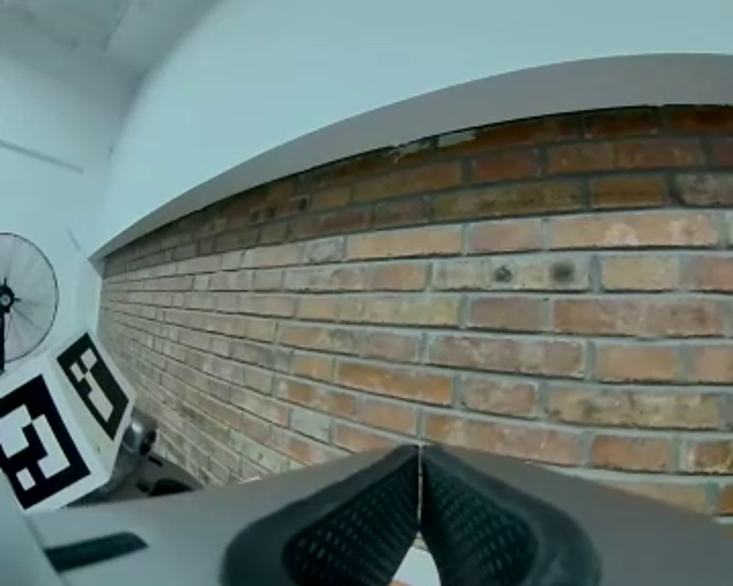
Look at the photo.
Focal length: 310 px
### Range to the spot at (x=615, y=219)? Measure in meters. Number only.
0.315

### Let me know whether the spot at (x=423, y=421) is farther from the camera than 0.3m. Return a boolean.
true

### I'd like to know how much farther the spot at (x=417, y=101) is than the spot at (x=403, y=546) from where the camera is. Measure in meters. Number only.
0.283

